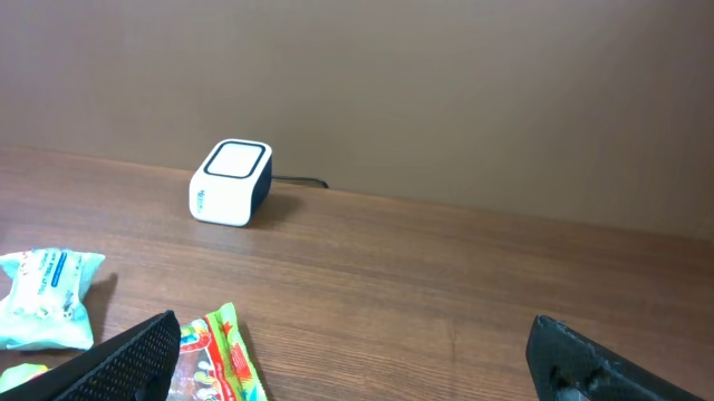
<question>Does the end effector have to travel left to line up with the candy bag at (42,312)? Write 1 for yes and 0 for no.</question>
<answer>1</answer>
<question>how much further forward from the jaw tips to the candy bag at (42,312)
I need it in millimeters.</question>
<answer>149</answer>
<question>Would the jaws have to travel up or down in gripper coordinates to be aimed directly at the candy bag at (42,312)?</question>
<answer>down</answer>
